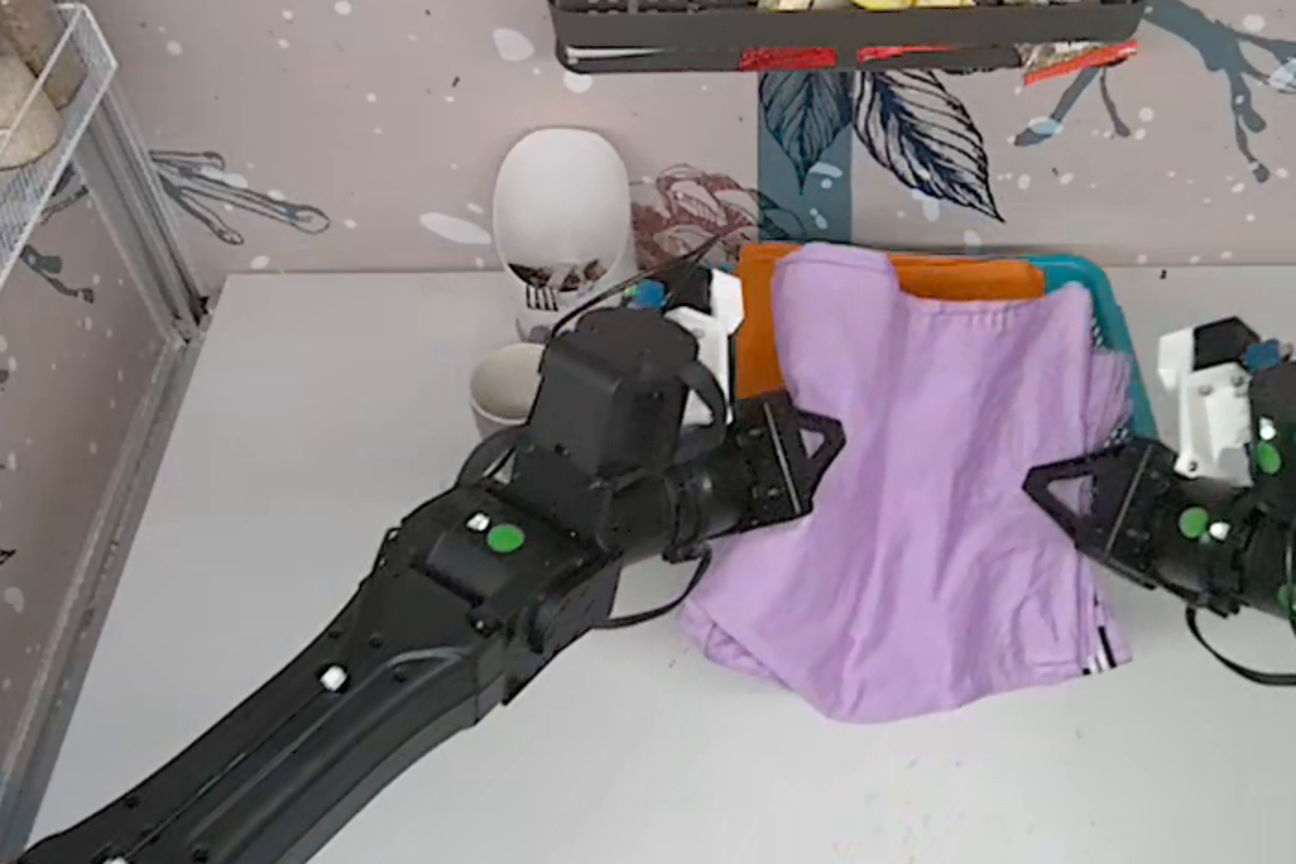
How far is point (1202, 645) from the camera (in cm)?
66.9
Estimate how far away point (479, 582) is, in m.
0.551
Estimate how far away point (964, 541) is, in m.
0.798
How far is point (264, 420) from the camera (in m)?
1.177
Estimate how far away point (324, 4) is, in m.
1.069
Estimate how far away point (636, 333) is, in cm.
60.6
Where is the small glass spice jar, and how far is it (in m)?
(26, 15), 0.870 m
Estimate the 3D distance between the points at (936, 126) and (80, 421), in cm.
79.5
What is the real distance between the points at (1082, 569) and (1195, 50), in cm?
57.6
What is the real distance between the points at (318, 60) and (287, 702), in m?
0.748
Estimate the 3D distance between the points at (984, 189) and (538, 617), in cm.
78.6
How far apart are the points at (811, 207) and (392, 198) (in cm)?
38.1
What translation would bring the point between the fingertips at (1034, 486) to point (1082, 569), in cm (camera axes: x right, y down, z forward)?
1.8, 4.3, -4.1
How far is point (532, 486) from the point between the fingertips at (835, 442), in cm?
22.6
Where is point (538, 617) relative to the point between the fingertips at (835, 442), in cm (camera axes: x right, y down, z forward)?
-13.6, 6.6, -21.9
